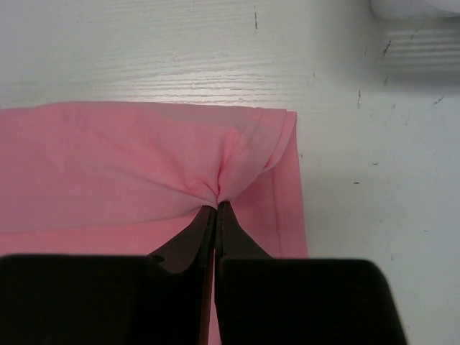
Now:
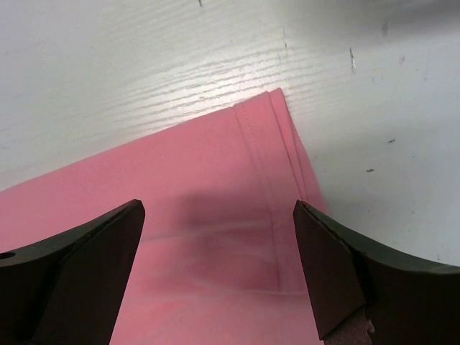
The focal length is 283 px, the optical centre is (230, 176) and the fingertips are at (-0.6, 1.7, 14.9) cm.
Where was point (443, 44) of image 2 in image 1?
[422, 102]
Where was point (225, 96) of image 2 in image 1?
[259, 102]
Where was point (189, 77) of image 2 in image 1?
[234, 80]
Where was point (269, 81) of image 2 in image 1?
[296, 99]
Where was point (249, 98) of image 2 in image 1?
[277, 108]
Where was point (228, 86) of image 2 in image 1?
[264, 95]
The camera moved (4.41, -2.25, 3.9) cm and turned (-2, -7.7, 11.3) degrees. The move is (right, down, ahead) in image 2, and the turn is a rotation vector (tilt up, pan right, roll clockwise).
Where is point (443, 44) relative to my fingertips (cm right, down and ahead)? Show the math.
In image 1: (422, 102)
Lens distortion: small
Without the rotation = (422, 102) rotated by (2, 7.7, -11.3) degrees = (464, 38)
Disparity in x = 464 − 443 = 21 px
Pixels from centre = 464 − 230 = 234 px
Depth = (focal length × move right − pixels from centre × move ahead) ÷ disparity = (283 × 4.41 − 234 × 3.9) ÷ 21 = (1248.03 − 912.6) ÷ 21 = 335.43 ÷ 21 = 16.0 cm
Right of the camera ≈ 12.2 cm
Down from the camera ≈ -7.6 cm
Offset = (right, down, depth) − fingertips = (12.2, -7.6, 16.0) − (-0.6, 1.7, 14.9) = (12.8, -9.3, 1.1) cm
Between the fingers? no
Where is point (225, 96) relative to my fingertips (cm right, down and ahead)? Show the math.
In image 1: (259, 102)
Lens distortion: small
Without the rotation = (259, 102) rotated by (2, 7.7, -11.3) degrees = (282, 82)
Disparity in x = 282 − 225 = 57 px
Pixels from centre = 282 − 230 = 52 px
Depth = (focal length × move right − pixels from centre × move ahead) ÷ disparity = (283 × 4.41 − 52 × 3.9) ÷ 57 = (1248.03 − 202.8) ÷ 57 = 1045.23 ÷ 57 = 18.3 cm
Right of the camera = (x − centre x) × depth ÷ focal length = (225 − 230) × 18.3 ÷ 283 = -0.3 cm
Down from the camera = (y − centre y) × depth ÷ focal length = (96 − 176) × 18.3 ÷ 283 = -5.2 cm
Offset = (right, down, depth) − fingertips = (-0.3, -5.2, 18.3) − (-0.6, 1.7, 14.9) = (0.3, -6.9, 3.4) cm
Between the fingers? no
